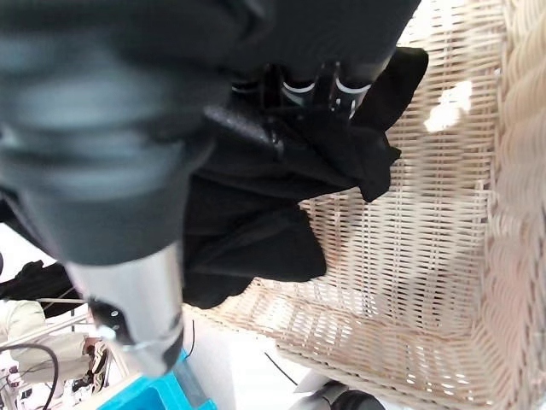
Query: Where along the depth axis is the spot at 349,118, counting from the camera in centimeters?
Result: 12.9 cm
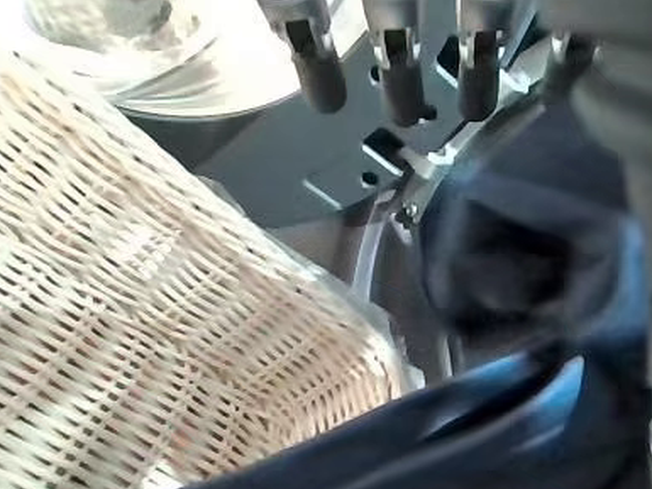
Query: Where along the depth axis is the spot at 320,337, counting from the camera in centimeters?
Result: 25.9 cm
